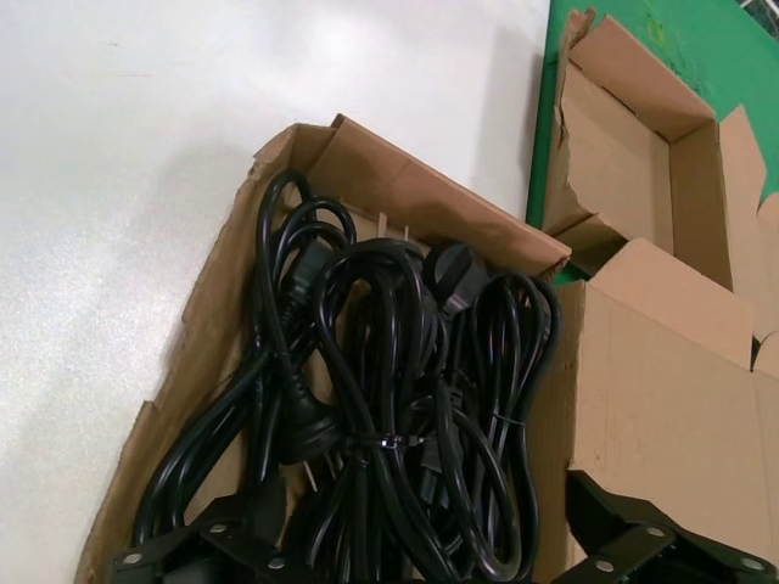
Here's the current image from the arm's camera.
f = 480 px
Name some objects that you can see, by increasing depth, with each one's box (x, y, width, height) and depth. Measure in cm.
1. black power cable: [134, 172, 426, 411]; 21.7 cm
2. brown cardboard box: [75, 117, 495, 466]; 26.7 cm
3. brown cardboard box: [531, 238, 248, 344]; 31.7 cm
4. brown cardboard box: [543, 11, 199, 279]; 49.8 cm

